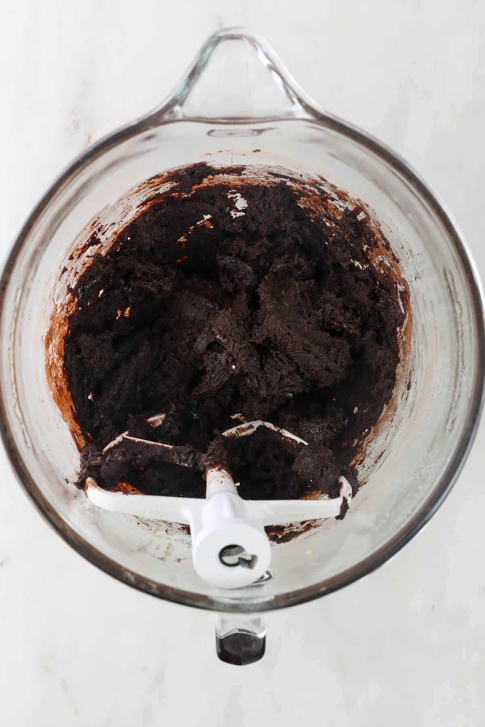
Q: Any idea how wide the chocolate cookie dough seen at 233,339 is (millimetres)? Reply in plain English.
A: Probably around 165 millimeters.
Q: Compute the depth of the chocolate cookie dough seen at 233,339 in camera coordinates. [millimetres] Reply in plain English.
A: Approximately 371 millimeters.
